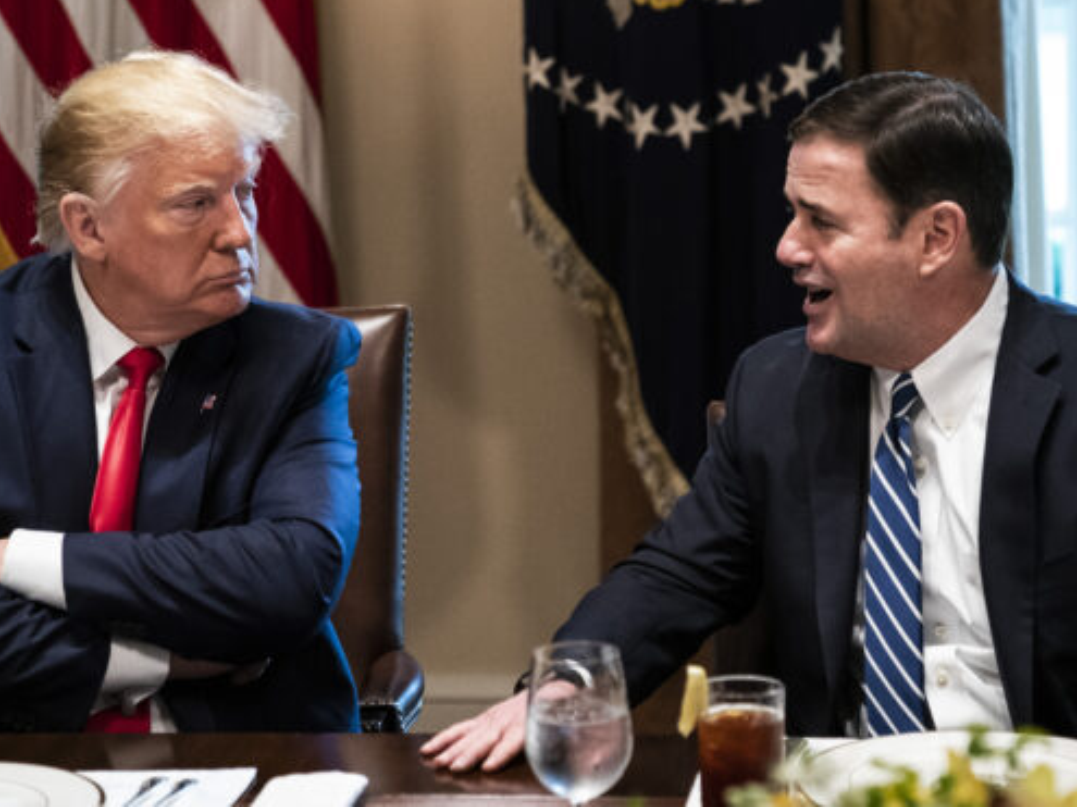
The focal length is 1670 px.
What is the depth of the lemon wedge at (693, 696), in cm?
124.0
